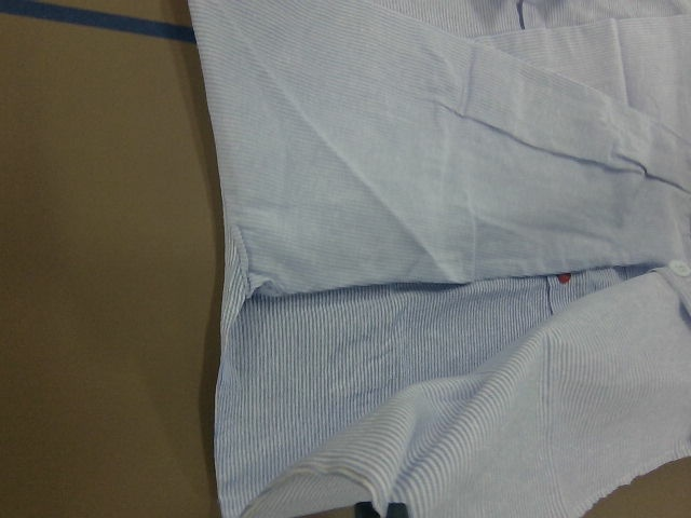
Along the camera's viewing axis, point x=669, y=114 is 44.3cm out.
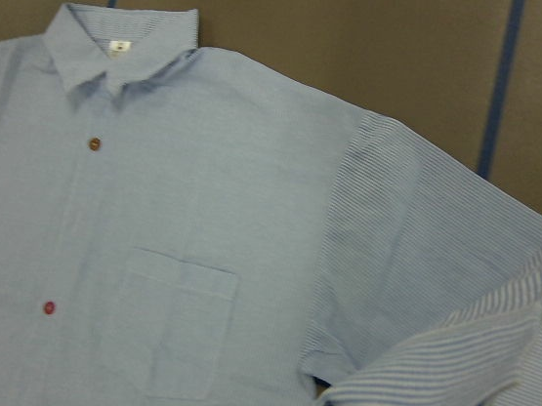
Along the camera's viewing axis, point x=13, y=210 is 47.9cm out.
